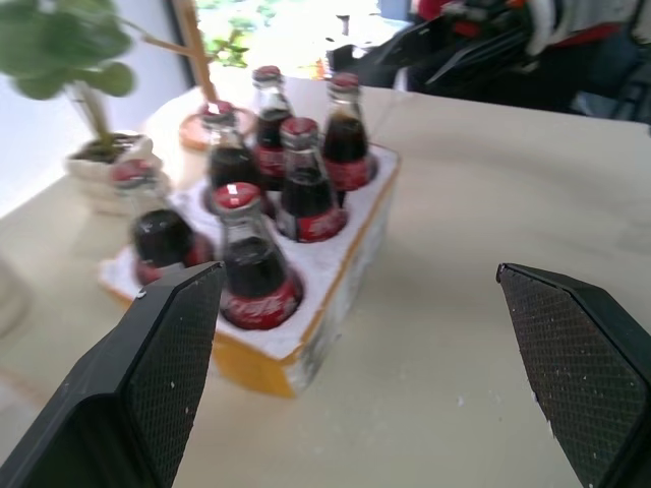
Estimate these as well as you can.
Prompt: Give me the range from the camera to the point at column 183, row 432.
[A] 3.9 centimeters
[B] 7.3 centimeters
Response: [B] 7.3 centimeters

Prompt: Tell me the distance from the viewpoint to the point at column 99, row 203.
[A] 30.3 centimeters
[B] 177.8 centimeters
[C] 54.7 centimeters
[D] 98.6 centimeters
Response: [C] 54.7 centimeters

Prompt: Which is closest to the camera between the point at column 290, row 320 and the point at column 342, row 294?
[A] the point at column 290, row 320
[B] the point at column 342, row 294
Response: [A] the point at column 290, row 320

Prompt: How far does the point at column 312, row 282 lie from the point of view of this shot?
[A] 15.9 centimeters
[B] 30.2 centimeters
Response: [B] 30.2 centimeters

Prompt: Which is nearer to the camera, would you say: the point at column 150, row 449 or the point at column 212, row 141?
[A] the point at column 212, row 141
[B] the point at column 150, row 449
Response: [B] the point at column 150, row 449

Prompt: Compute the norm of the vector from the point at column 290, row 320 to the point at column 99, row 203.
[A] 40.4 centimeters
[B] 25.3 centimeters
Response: [A] 40.4 centimeters

